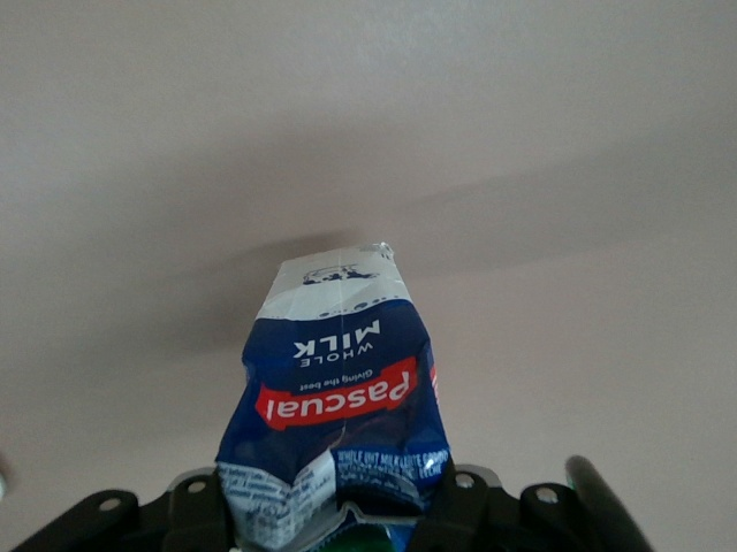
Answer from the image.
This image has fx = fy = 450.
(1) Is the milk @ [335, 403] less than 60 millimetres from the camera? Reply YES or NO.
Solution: NO
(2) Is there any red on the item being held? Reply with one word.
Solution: Yes
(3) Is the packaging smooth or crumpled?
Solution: It is crumpled.
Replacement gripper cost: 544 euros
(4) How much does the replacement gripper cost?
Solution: The replacement gripper costs 544 euros.
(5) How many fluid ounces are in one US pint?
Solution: There are 16 US fluid ounces in one US pint.
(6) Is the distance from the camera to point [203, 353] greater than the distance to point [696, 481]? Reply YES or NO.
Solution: NO
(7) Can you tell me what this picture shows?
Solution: A crumpled blue and white Pascual whole milk package is held upside down between black gripper fingers against a plain, pale background.
